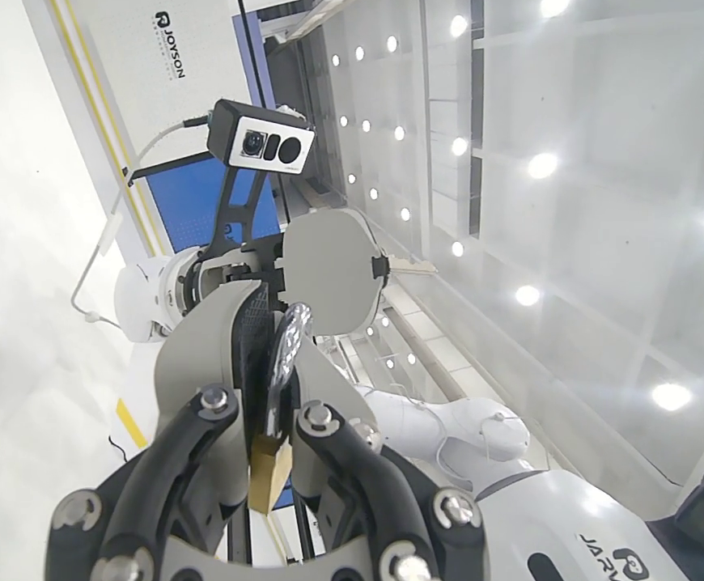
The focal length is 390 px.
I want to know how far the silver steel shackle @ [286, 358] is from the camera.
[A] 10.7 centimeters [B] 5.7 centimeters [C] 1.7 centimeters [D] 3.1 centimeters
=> [A] 10.7 centimeters
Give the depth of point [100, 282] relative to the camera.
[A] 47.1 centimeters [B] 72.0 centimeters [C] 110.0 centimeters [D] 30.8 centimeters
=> [A] 47.1 centimeters
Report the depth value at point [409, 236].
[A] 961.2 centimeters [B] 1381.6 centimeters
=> [A] 961.2 centimeters
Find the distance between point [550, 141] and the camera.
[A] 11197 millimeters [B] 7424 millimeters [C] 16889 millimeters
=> [B] 7424 millimeters
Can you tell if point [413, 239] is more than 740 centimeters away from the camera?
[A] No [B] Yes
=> [B] Yes
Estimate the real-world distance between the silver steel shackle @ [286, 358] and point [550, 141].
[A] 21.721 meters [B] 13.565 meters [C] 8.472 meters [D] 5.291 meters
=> [C] 8.472 meters
